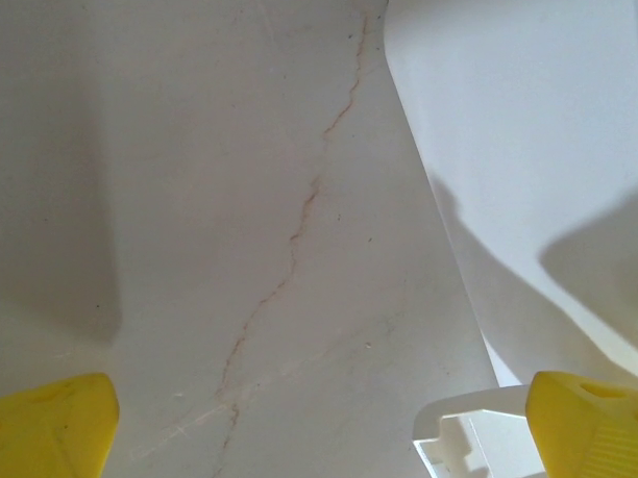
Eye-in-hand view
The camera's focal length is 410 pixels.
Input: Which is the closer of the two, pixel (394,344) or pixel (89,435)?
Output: Pixel (89,435)
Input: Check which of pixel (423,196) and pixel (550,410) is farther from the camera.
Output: Pixel (423,196)
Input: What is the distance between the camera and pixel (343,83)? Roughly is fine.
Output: 10 cm
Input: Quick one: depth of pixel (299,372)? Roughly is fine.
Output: 12 cm
